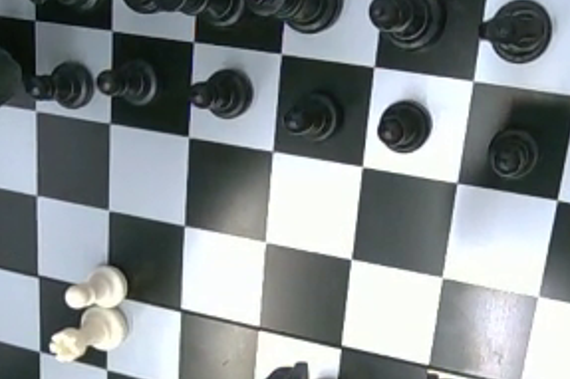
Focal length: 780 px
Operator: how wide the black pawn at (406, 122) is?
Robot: 0.6 in
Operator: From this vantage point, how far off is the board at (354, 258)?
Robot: 10.3 in
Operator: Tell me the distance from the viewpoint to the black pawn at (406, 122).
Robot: 9.4 in
